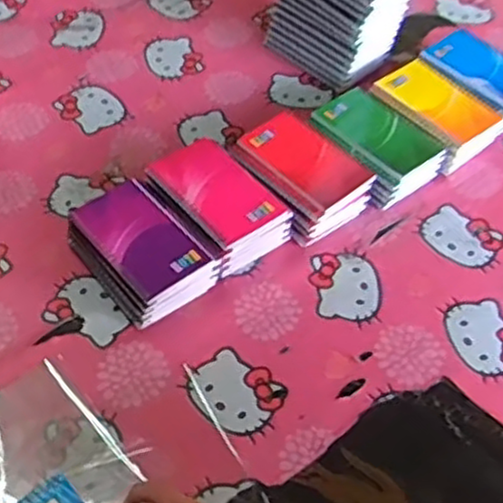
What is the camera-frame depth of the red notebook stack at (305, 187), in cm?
79.4
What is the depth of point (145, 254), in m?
0.69
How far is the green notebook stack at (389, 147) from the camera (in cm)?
82.6
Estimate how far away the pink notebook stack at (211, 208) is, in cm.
75.6
